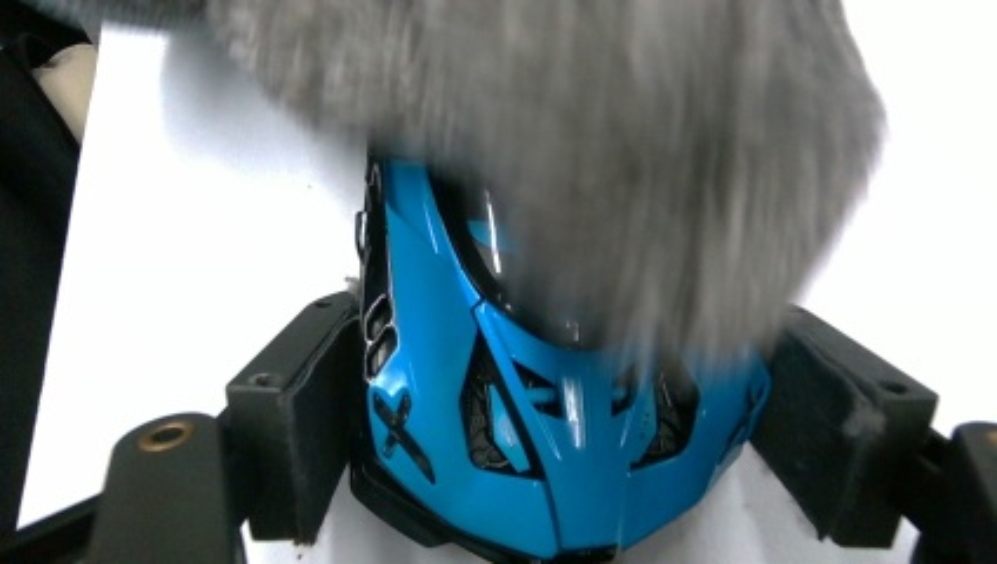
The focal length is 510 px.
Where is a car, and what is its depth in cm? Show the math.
Pixel: (544, 440)
Endpoints: (361, 310), (687, 508)
Apparent size = √((687 − 361)² + (508 − 310)²) = 381 px
True size ≈ 5.3 cm
Distance = focal length × true size / apparent size = 510 × 5.3 / 381 = 7.1 cm
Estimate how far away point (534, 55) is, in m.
0.058
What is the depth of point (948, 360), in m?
0.111
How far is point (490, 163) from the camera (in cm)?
6.1
